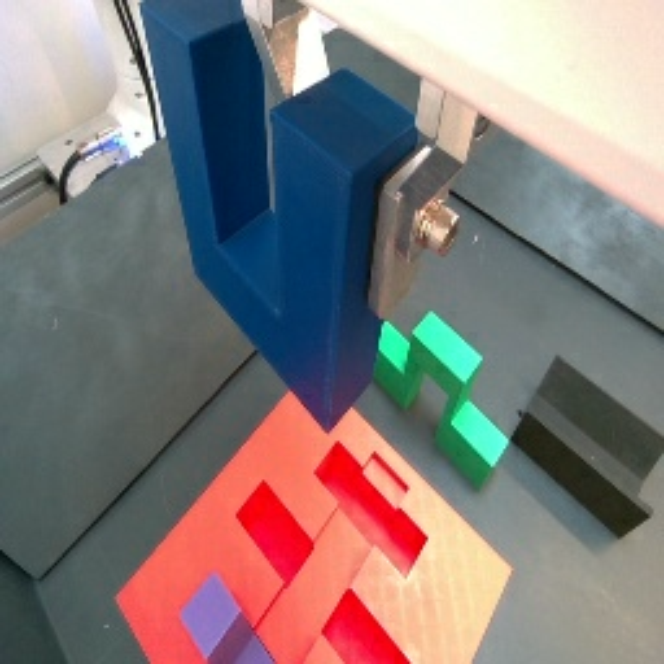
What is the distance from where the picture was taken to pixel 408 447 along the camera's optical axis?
1.452ft

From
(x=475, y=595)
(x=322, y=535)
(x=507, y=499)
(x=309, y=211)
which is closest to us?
(x=309, y=211)

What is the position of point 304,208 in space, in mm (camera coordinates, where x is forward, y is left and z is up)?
(129, 6, 30)

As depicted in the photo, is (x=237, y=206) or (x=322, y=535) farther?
(x=322, y=535)

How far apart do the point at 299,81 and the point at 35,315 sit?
34.9cm

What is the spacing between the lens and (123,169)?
0.410m

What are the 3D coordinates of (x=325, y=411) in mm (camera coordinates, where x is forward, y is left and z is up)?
(178, -1, -25)

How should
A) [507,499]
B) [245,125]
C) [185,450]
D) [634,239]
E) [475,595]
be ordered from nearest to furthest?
[245,125], [475,595], [507,499], [185,450], [634,239]

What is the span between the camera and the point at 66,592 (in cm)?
37.4

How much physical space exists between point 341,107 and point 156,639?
1.056 feet

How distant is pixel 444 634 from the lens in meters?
0.311

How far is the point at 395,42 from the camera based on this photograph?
77 mm

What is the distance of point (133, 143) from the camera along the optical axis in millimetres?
561

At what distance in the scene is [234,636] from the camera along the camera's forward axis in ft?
0.931

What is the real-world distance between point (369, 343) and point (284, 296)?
0.040 meters

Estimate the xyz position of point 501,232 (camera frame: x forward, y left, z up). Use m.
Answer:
(0.604, -0.265, 0.115)

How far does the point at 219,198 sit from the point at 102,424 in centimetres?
30.4

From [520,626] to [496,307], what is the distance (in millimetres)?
289

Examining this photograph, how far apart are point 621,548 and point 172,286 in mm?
496

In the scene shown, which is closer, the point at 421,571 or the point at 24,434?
the point at 421,571

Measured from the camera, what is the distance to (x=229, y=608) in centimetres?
27.0

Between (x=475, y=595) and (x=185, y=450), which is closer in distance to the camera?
(x=475, y=595)

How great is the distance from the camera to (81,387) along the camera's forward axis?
39.0cm
